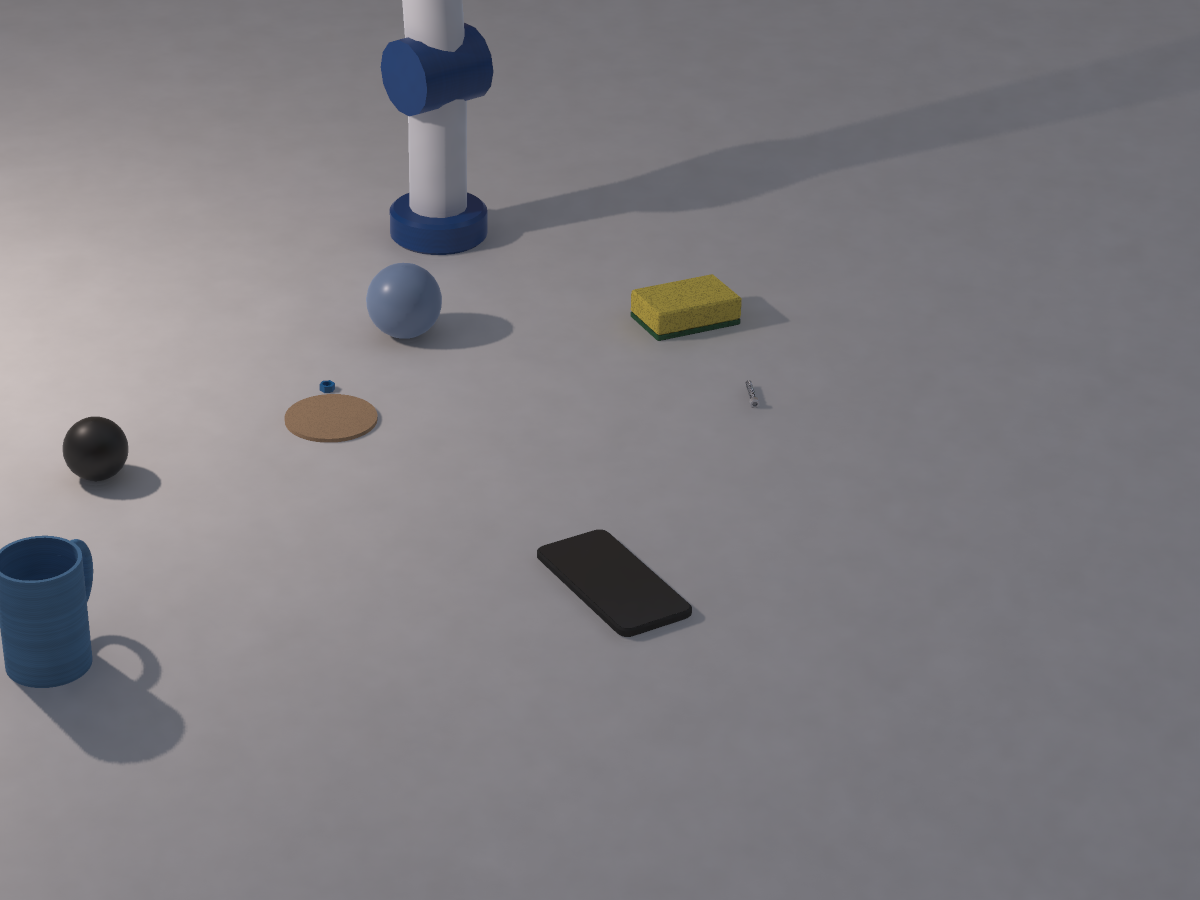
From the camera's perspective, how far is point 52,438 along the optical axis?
2116 mm

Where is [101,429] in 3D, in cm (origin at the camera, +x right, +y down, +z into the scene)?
(-43.2, -1.8, 202.4)

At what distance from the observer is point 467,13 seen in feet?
10.288

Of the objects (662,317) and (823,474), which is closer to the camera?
(823,474)

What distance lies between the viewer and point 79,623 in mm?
1778

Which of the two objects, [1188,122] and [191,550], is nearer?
[191,550]

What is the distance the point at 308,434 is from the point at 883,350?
58.2 cm

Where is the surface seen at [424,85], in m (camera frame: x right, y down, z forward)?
(-0.178, -0.371, 2.372)

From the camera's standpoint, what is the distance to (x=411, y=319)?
2264mm

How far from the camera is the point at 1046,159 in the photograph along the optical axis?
274.4 centimetres

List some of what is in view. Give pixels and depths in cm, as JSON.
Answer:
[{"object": "ball", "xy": [404, 300], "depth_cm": 225.7}]

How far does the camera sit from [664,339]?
2.314 m

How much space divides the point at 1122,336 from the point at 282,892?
1.141 meters

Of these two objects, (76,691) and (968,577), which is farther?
(968,577)

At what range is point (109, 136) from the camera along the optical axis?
8.968 ft

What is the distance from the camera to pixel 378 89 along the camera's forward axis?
2.886 metres

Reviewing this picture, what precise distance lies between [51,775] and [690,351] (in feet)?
2.771

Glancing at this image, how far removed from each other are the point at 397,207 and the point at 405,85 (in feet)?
0.493
